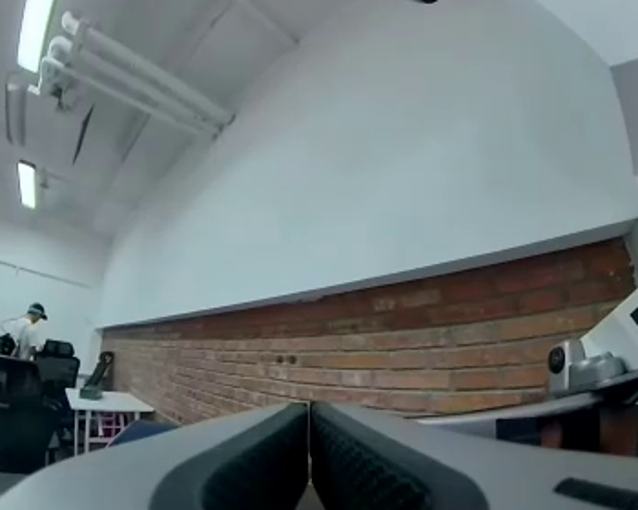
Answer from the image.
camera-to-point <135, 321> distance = 2.26 m.
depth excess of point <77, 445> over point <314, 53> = 0.25 m.
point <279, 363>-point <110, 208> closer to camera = Point <279, 363>.
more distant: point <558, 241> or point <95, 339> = Point <95, 339>.
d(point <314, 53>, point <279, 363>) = 1.83 m.
